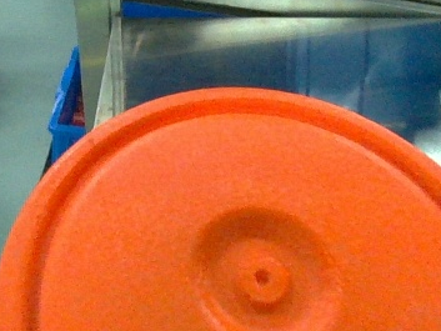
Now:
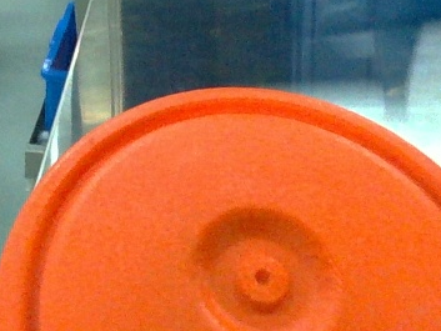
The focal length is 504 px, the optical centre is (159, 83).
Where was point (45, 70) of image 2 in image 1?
[53, 126]
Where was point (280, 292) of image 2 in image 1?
on the gripper
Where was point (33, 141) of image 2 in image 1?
hidden
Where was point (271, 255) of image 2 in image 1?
on the gripper
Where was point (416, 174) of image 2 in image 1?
on the gripper
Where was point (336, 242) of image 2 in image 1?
on the gripper
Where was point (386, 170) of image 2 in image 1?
on the gripper
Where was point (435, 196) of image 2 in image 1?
on the gripper
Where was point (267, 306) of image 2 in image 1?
on the gripper
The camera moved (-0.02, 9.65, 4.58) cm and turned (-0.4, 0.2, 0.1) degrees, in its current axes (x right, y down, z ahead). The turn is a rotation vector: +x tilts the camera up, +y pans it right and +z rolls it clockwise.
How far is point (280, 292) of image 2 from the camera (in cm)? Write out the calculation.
In image 1: it moves with the camera, so can't triangulate
Depth ≈ 7.0 cm
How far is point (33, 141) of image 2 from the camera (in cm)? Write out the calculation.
In image 1: hidden, so can't triangulate
Depth ≈ 100.0 cm
